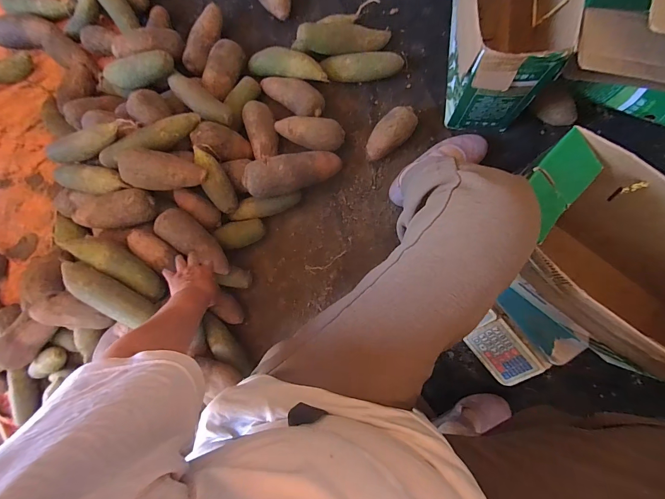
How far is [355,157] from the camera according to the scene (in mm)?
776

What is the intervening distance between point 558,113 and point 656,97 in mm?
157

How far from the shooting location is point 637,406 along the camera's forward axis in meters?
0.644

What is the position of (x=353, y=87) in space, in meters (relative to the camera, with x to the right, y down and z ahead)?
(0.050, -0.387, 0.792)

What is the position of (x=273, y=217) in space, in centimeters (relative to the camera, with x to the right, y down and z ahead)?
(-13.7, -7.5, 77.4)

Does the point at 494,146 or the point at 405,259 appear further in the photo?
the point at 494,146

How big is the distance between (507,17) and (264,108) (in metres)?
0.572

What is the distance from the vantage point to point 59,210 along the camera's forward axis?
2.508 ft

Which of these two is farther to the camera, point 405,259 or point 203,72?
point 203,72

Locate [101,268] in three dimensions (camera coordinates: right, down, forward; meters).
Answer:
(-0.417, 0.035, 0.598)

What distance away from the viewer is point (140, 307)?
0.562 meters

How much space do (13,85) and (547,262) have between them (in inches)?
50.87

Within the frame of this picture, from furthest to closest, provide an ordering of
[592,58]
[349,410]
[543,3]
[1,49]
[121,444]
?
[1,49] > [543,3] > [592,58] > [349,410] > [121,444]

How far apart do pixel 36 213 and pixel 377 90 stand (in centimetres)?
91.0

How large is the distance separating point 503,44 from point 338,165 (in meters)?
0.471

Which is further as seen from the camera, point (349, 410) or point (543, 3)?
point (543, 3)

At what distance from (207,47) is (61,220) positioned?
53.3 cm

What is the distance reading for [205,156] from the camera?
0.683m

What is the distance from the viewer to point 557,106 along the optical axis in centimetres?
69.5

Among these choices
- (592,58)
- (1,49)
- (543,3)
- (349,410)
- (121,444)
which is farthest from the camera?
(1,49)

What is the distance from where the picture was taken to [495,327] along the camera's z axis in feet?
2.148

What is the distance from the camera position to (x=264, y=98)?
2.686ft

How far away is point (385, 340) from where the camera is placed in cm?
33.9
